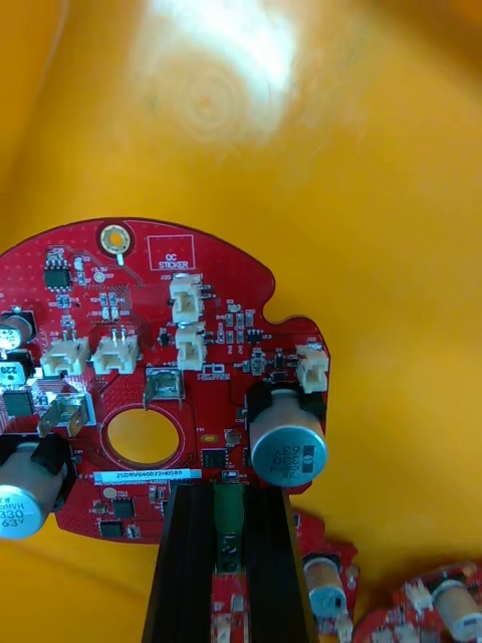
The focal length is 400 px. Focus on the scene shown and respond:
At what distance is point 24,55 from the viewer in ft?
0.358

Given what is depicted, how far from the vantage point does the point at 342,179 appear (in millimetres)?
124

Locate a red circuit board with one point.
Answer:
(151,382)

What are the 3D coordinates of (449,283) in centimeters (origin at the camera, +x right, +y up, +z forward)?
(7.5, 1.0, 13.5)

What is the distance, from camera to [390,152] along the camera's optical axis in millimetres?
121

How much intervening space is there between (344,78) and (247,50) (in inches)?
1.17

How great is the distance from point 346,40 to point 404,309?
86mm

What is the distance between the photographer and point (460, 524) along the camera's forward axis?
0.171m

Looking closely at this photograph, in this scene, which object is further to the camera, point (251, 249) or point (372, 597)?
point (372, 597)

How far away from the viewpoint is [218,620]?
0.183 meters

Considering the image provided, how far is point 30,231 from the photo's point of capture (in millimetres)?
134

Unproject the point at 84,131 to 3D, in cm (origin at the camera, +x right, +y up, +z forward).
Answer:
(-4.6, 5.6, 12.2)

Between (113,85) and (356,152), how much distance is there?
7.7 centimetres

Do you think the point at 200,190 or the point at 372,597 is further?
the point at 372,597

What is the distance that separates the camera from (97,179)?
5.01 inches

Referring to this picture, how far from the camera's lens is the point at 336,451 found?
160 millimetres

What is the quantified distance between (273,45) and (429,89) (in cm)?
4.8

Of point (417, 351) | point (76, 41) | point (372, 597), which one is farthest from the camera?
point (372, 597)
